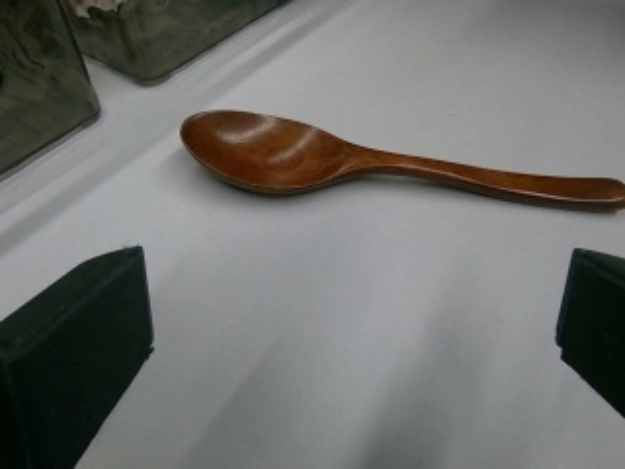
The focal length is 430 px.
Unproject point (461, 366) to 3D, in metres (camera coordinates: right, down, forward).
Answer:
(0.047, 0.041, 0.132)

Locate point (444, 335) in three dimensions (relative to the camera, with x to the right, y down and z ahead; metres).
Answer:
(0.043, 0.033, 0.138)

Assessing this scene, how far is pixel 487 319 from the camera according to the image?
0.467 ft

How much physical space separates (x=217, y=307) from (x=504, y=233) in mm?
112

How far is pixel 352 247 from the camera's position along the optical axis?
15.8 centimetres

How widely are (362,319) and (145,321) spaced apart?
0.255 feet

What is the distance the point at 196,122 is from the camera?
168mm

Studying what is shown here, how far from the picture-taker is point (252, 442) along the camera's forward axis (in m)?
0.116

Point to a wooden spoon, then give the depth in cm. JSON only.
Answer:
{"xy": [372, 163], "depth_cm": 16.9}

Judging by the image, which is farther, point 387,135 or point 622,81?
point 622,81

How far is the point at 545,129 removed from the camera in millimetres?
206

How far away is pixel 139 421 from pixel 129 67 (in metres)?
0.164

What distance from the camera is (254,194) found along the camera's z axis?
6.74 inches

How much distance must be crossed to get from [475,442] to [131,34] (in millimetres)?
209

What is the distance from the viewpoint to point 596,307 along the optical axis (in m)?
0.075

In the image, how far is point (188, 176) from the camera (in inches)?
6.88

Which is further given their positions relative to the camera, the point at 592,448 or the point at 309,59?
the point at 309,59

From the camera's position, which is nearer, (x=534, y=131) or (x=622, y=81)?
(x=534, y=131)
